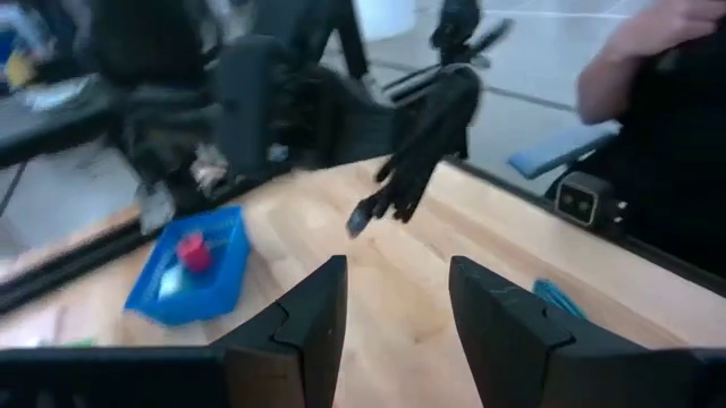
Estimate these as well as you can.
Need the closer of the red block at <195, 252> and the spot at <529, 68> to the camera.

The red block at <195, 252>

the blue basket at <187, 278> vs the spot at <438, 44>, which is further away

The spot at <438, 44>

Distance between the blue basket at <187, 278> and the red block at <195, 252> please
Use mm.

34 mm

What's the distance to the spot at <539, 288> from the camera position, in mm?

349 mm

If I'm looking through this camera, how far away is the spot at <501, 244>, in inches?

16.4 in

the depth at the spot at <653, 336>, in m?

0.301 m

